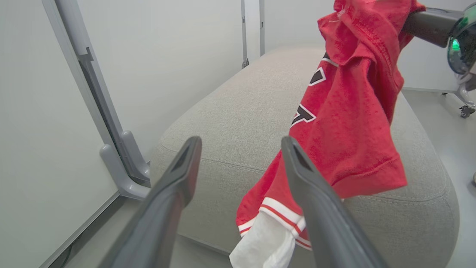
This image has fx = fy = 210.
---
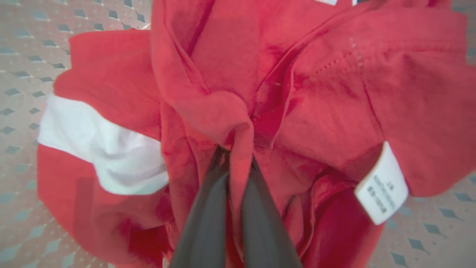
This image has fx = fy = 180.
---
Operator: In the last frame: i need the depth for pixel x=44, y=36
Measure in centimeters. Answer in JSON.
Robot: {"value_cm": 9.9}
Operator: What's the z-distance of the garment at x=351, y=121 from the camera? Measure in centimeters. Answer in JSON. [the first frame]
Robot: {"value_cm": 15.6}
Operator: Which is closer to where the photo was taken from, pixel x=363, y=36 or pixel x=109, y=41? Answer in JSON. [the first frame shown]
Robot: {"value": "pixel x=363, y=36"}
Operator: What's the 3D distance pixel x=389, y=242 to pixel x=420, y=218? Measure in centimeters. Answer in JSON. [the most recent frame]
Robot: {"value_cm": 2.0}
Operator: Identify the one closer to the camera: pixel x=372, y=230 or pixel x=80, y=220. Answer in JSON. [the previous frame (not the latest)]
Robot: {"value": "pixel x=372, y=230"}
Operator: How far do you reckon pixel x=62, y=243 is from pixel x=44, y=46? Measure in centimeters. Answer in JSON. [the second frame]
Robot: {"value_cm": 12.4}
